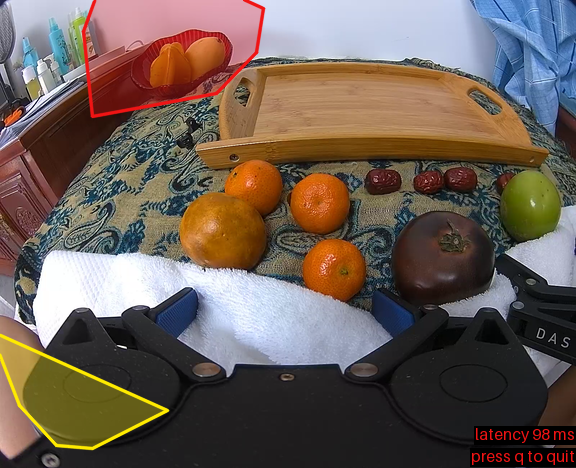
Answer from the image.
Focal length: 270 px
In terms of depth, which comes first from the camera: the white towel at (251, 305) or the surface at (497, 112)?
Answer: That's the white towel at (251, 305).
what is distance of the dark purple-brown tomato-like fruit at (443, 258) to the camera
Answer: I'd say 12.2 centimeters.
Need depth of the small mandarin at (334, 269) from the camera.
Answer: 14.0 centimeters.
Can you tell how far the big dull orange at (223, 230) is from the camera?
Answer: Depth: 14.0 centimeters.
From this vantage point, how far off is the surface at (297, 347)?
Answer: About 11.4 centimeters.
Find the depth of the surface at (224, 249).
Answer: It's about 14.1 centimeters away.
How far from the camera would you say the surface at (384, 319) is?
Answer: I'd say 11.9 centimeters.
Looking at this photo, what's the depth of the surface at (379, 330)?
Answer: Close to 11.9 centimeters.
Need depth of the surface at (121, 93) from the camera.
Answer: Its depth is about 43.8 centimeters.
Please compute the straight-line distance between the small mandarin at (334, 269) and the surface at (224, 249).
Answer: Estimated: 6.0 centimeters.
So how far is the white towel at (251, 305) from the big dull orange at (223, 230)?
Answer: Just about 4.2 centimeters.
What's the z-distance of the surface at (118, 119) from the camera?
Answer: Looks like 44.7 centimeters.
